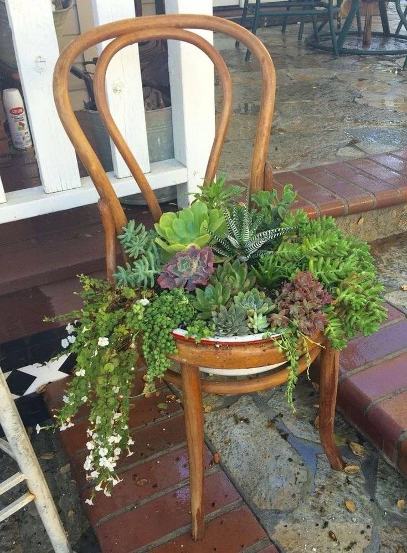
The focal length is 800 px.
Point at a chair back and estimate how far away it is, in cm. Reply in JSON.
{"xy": [146, 34], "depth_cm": 141.8}
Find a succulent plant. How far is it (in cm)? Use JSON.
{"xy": [245, 234], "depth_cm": 138.1}
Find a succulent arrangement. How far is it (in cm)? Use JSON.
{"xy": [212, 300], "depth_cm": 126.3}
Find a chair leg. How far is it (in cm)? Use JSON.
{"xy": [194, 445], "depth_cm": 135.1}
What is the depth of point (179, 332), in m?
1.252
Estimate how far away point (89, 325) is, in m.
1.285
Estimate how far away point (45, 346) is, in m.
1.793
